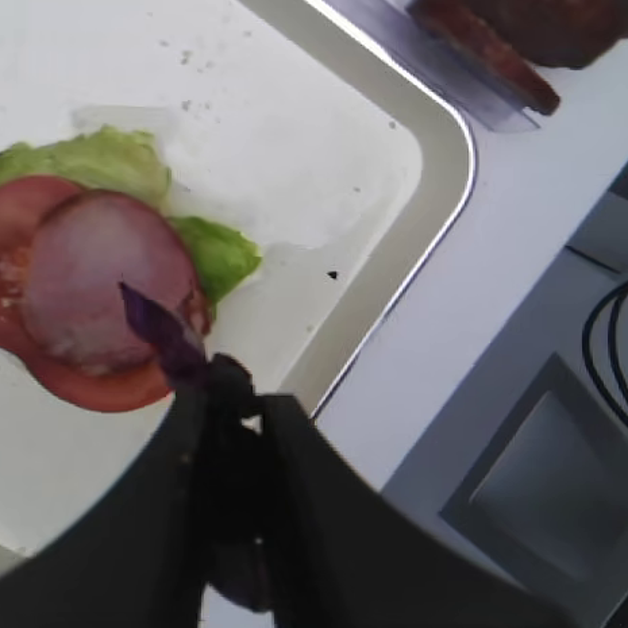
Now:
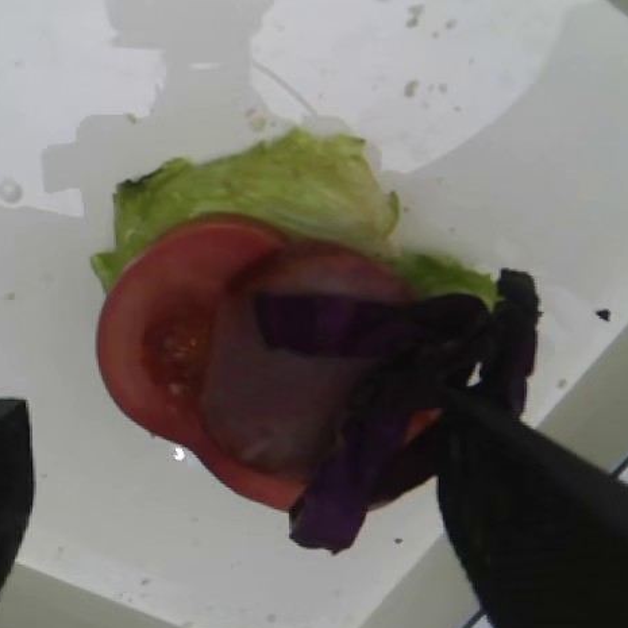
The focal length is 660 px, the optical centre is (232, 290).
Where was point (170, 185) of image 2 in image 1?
[13, 158]
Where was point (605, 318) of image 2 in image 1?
[334, 277]
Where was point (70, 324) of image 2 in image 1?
out of view
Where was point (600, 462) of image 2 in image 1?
[330, 380]
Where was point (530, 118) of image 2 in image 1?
[267, 130]
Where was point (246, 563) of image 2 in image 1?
[75, 487]
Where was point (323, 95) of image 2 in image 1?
[124, 105]
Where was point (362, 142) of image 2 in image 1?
[150, 136]
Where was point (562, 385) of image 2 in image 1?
[310, 330]
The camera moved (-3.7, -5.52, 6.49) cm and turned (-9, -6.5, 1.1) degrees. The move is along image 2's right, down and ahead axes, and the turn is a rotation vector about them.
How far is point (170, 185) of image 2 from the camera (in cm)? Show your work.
Same point in image 1: (13, 158)
Lens distortion: small
With the camera's turn undone = (13, 158) rotated by (9, 6.5, -1.1) degrees = (82, 55)
Disparity in y = 55 - 185 = -130 px
Pixels from centre = 55 - 290 = -235 px
Depth = (focal length · move down - pixels from centre · move ahead) / disparity = (660 · (-5.52) - (-235) · 6.49) / (-130) = (-3643.2 - (-1525.15)) / (-130) = -2118.05 / (-130) = 16.3 cm
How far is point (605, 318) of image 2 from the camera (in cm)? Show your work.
Same point in image 1: (334, 277)
Lens distortion: small
With the camera's turn undone = (334, 277) rotated by (9, 6.5, -1.1) degrees = (414, 168)
Disparity in x = 414 - 605 = -191 px
Pixels from centre = 414 - 232 = 182 px
Depth = (focal length · move right - pixels from centre · move ahead) / disparity = (660 · (-3.7) - 182 · 6.49) / (-191) = (-2442 - 1181.18) / (-191) = -3623.18 / (-191) = 19.0 cm
